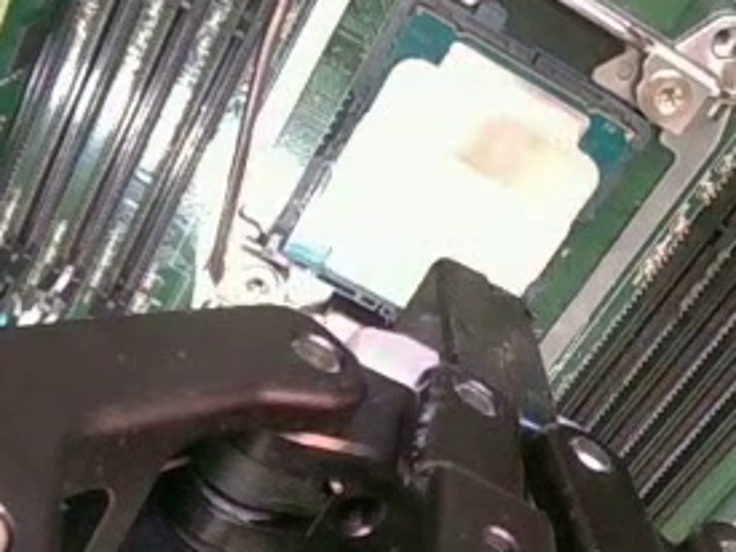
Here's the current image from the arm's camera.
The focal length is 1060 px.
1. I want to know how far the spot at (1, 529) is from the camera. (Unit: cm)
6.9 centimetres
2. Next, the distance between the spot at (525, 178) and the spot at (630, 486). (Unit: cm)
8.4 centimetres
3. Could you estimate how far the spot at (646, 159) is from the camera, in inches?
7.9 inches
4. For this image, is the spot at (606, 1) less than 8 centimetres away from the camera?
no
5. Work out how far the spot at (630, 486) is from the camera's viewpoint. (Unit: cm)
12.3 centimetres
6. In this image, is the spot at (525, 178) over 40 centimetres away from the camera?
no
